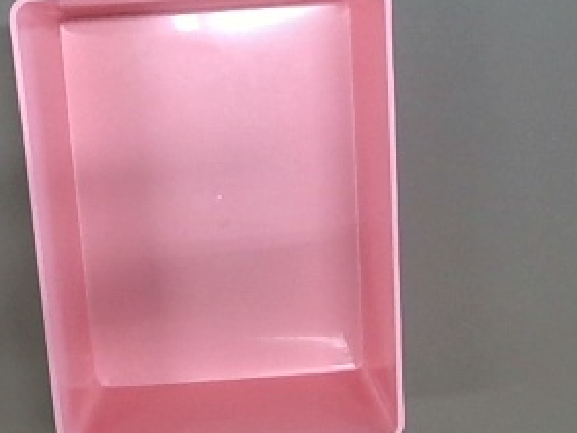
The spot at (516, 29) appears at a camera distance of 60.6 centimetres.
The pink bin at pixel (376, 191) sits 57.6 centimetres from the camera.
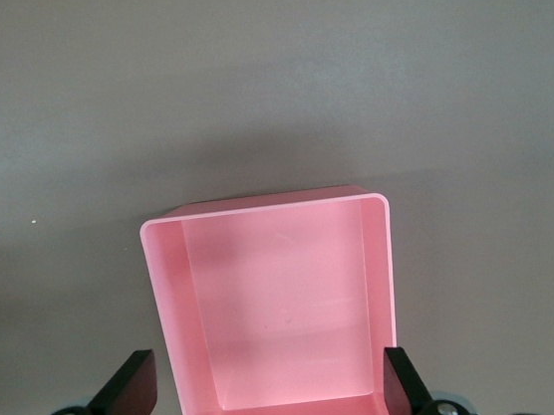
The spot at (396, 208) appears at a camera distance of 46.3 centimetres.
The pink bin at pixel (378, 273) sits 42.0 centimetres from the camera.
